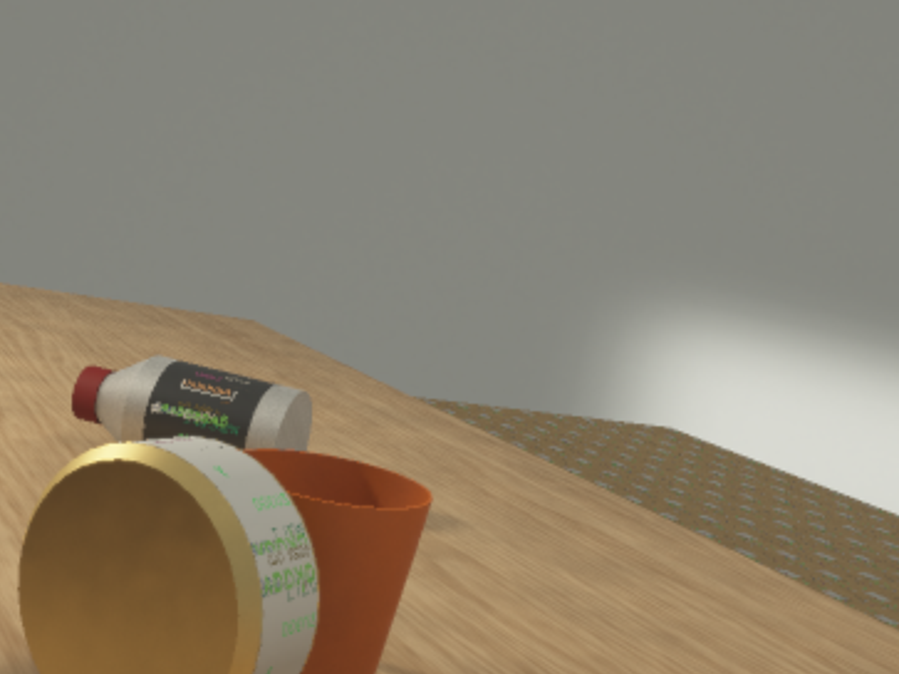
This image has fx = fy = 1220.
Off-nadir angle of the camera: 85°
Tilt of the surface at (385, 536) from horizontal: 84°
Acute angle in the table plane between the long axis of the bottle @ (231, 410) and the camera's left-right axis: 12°
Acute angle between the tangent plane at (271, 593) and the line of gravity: 19°
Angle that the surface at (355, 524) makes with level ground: 85°
